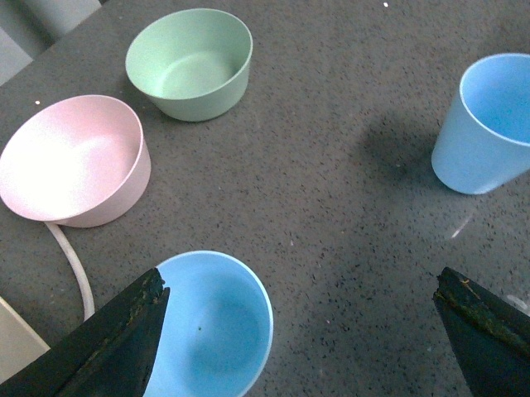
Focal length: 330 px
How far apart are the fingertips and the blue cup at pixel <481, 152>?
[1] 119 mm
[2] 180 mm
2
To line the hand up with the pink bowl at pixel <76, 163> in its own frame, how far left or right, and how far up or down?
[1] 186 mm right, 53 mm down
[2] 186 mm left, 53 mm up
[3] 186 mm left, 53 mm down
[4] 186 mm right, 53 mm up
3
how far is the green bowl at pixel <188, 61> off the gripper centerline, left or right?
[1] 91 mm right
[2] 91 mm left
2
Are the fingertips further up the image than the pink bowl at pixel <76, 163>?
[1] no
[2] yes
1
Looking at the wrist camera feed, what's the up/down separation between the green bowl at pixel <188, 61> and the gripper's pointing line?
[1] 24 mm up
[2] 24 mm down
1
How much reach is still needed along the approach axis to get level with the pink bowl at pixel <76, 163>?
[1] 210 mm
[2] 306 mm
1
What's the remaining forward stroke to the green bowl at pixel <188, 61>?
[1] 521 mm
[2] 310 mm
2
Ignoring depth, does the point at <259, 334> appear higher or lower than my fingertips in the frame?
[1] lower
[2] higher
1
